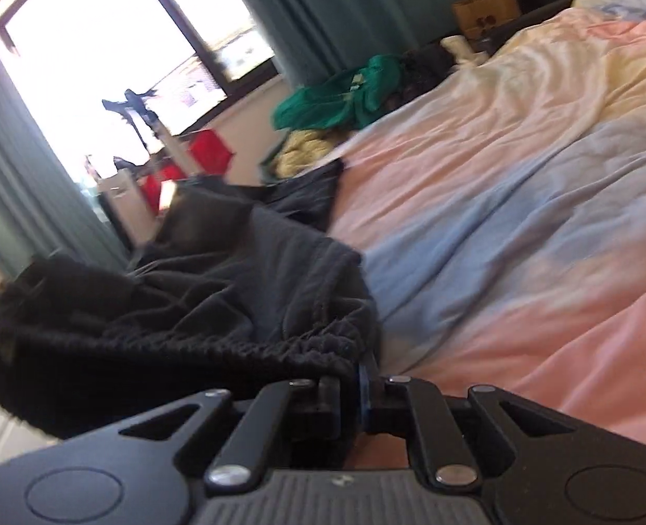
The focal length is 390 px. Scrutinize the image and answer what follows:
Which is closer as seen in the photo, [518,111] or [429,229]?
[429,229]

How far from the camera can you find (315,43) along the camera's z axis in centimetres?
155.4

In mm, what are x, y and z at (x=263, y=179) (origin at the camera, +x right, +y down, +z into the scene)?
(-250, -349, 1608)

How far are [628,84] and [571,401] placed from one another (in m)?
0.471

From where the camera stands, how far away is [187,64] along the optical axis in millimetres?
1716

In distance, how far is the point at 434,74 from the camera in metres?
1.245

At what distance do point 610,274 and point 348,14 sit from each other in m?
1.743

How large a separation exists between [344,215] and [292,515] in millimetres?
488

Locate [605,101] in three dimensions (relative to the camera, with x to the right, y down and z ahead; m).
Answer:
(0.355, -0.211, 0.367)

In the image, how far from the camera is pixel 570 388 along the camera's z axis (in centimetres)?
16.3

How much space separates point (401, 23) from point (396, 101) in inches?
22.08

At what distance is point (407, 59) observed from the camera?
4.307 feet

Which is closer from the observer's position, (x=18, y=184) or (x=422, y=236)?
(x=422, y=236)

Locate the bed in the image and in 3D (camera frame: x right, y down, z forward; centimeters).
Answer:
(571, 199), at (20.2, -5.3, 26.8)

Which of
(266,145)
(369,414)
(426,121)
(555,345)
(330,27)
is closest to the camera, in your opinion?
(369,414)

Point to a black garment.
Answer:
[214, 282]

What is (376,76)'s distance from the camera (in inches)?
50.32

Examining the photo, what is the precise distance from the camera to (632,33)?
46.2cm

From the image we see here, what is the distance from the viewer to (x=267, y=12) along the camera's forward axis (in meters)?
1.441
